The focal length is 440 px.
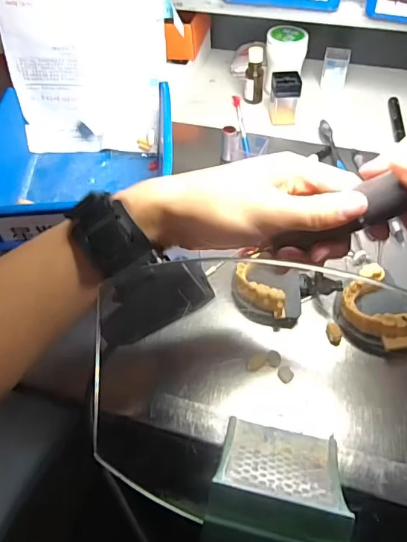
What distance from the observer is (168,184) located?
25.6 cm

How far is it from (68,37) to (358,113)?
0.367 m

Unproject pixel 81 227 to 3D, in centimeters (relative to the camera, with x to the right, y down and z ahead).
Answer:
(-7.2, -2.7, 25.9)

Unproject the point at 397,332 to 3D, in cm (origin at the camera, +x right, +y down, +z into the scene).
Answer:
(15.3, 4.7, 35.2)

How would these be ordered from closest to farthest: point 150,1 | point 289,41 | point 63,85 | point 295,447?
point 295,447 < point 150,1 < point 63,85 < point 289,41

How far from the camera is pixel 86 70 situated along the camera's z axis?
0.427 meters

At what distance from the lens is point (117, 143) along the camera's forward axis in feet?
1.488

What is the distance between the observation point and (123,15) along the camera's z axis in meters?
0.396

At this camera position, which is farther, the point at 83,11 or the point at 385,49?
the point at 385,49

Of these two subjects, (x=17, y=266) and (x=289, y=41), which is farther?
(x=289, y=41)

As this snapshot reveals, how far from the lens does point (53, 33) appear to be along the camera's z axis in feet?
1.312

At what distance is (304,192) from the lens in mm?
271

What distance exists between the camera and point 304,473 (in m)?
0.295

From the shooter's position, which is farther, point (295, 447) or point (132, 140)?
point (132, 140)

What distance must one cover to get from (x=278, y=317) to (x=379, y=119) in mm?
337

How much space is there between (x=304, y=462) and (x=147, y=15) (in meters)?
0.403

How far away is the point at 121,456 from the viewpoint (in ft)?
1.350

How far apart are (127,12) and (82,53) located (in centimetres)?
6.1

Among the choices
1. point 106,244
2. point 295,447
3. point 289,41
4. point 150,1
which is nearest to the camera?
point 106,244

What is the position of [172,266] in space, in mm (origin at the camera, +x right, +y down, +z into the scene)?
(-19, -4, 276)

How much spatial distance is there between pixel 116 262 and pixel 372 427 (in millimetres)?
228

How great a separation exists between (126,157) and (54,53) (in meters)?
0.123

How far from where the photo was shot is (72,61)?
1.368 feet
